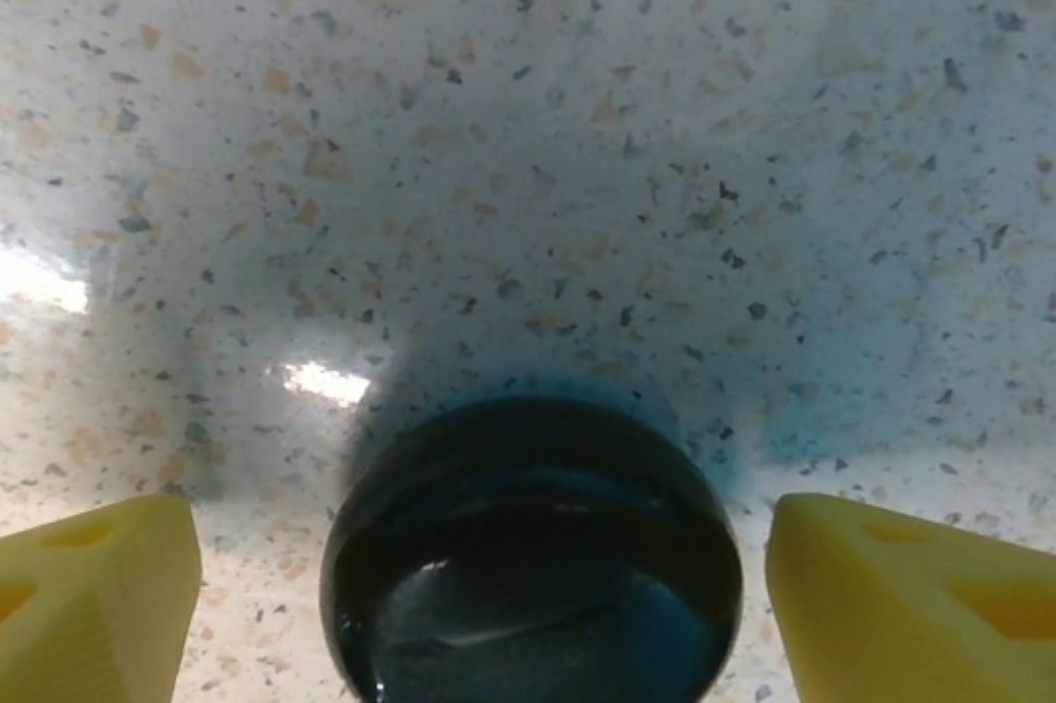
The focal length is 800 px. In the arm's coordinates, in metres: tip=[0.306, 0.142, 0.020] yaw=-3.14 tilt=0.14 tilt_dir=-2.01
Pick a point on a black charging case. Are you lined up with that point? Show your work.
Black charging case: at (528, 556)
Going straight down, the gripper lands at: (480, 533)
Error right in the picture ≈ 0.005 m
Error up in the picture ≈ 0.006 m (measured in the arm's xy plane; from this camera angle, the point appears below the landing spot)
Picture right, in the arm's axes = (cos(yaw), sin(yaw)) = (cos(-3.14), sin(-3.14)) = (-1.000, -0.002)
Picture up, in the arm's axes = (-sin(yaw), cos(yaw)) = (0.002, -1.000)
Move = error right × picture right + error up × picture up = 0.005 × (-1.000, -0.002) + 0.006 × (0.002, -1.000) = (-0.005, -0.006) m
Goal = tip + move = (0.306, 0.142) + (-0.005, -0.006) = (0.301, 0.136) m
Length of the move = √((-0.005)² + (-0.006)²) = 0.008 m
Lined up (within 0.02 m)? 0.008 < 0.02, so yes
